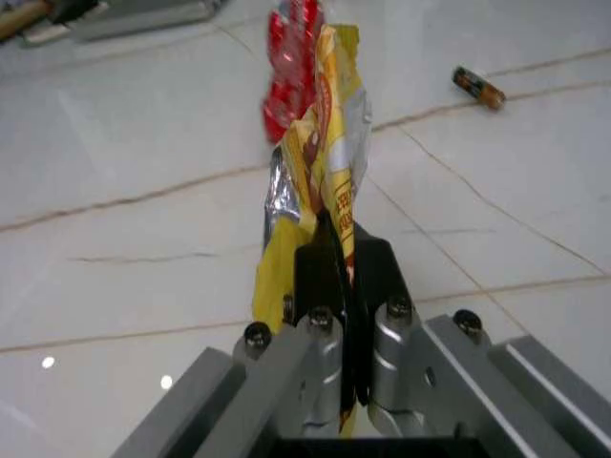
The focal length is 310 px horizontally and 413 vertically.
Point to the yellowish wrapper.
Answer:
(319, 143)

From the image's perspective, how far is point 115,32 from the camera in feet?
1.228

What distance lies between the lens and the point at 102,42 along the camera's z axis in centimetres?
36.4
